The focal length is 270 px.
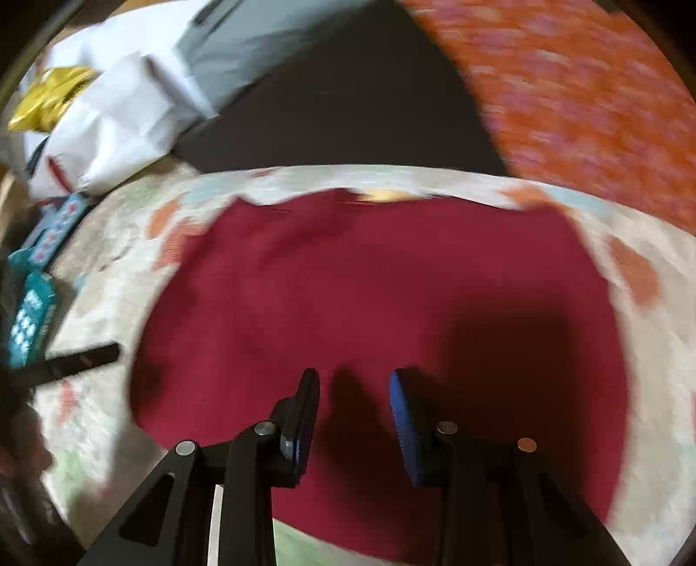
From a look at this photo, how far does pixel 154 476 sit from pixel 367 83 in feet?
1.28

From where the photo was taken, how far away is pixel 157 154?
16.17 inches

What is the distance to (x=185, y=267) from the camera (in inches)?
8.93

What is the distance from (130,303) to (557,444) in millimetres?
439

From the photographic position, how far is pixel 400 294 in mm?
169

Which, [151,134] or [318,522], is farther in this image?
[151,134]

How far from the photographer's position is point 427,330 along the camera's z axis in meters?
0.15

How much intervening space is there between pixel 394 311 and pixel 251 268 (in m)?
0.12

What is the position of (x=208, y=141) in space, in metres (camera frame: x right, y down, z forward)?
(-0.274, -0.325, 0.399)

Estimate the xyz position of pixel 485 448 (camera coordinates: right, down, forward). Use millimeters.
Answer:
(43, 45, 69)

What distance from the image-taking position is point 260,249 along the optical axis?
0.21 m

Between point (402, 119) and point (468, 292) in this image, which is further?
point (402, 119)

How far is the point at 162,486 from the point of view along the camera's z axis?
4.9 centimetres

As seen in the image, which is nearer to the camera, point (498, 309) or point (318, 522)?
point (318, 522)

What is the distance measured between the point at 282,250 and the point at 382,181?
13.9 centimetres

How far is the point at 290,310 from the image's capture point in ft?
0.58

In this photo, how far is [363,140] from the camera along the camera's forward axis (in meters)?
0.32
